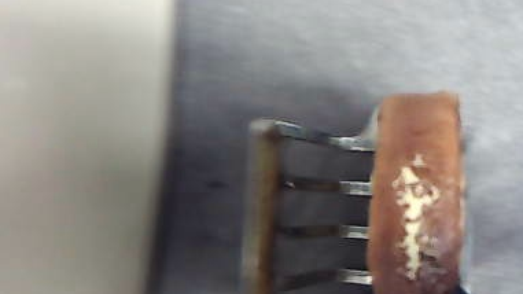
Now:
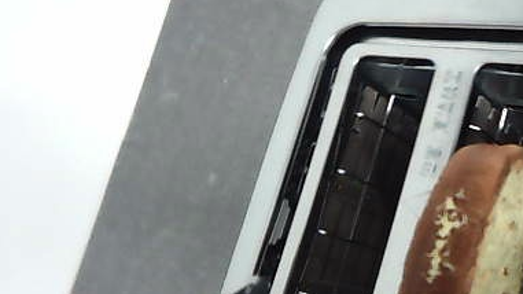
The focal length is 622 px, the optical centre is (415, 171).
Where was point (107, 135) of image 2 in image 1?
out of view
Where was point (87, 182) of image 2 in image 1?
out of view
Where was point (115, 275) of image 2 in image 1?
out of view
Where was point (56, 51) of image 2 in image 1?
out of view
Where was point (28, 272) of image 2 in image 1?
out of view
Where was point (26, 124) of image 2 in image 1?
out of view
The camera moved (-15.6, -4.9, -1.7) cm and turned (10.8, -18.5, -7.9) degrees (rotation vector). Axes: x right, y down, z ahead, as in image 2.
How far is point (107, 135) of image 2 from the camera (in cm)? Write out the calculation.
Match in image 1: out of view, so can't triangulate
Depth ≈ 58.3 cm
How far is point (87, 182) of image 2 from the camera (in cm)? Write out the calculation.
Match in image 1: out of view, so can't triangulate
Depth ≈ 57.1 cm
